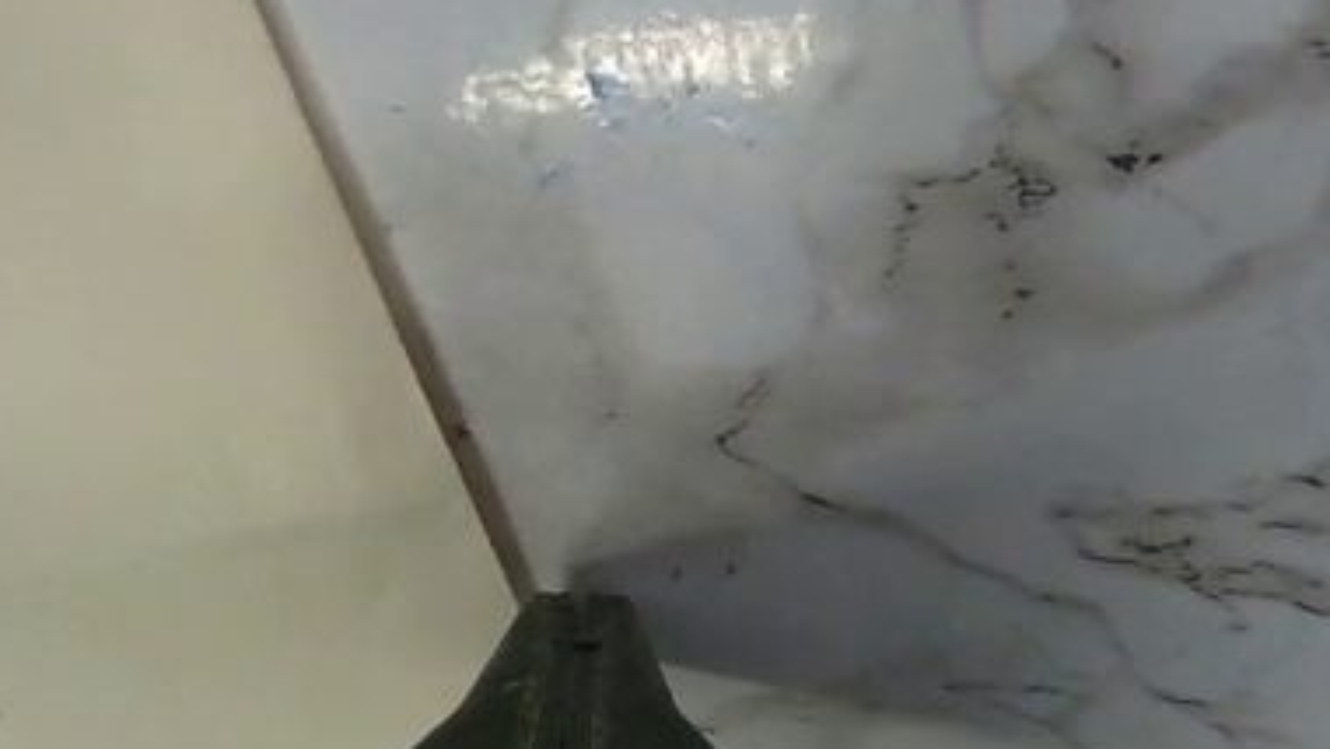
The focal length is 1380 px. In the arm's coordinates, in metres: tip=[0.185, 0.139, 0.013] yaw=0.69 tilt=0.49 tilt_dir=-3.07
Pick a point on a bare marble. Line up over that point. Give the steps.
Bare marble: pixel (1037, 120)
Where the gripper would land: (593, 608)
Gap right in the image ≈ 0.040 m
Gap up in the image ≈ 0.062 m
Image right, in the arm's axes = (cos(yaw), sin(yaw)) = (cos(0.69), sin(0.69)) = (0.771, 0.637)
Image up, in the arm's axes = (-sin(yaw), cos(yaw)) = (-0.637, 0.771)
Move = gap right * image right + gap up * image up = 0.040 * (0.771, 0.637) + 0.062 * (-0.637, 0.771) = (-0.009, 0.073) m
Target = tip + move = (0.185, 0.139) + (-0.009, 0.073) = (0.176, 0.212) m
Length of the move = sqrt((-0.009)^2 + 0.073^2) = 0.074 m
Lined up before the move (within 0.02 m)? 0.074 >= 0.02, so no
